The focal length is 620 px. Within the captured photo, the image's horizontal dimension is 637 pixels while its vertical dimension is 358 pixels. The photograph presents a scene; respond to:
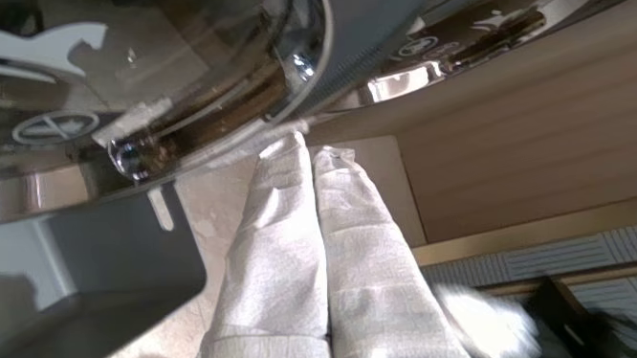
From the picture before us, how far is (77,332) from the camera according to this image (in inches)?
31.15

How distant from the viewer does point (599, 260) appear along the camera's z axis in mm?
941

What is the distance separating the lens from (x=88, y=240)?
891 mm

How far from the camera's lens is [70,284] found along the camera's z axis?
0.935m

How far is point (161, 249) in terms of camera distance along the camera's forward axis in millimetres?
826

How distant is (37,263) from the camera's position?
0.946 m

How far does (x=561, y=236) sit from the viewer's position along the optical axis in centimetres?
97.5

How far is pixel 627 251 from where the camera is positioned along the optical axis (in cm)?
92.1
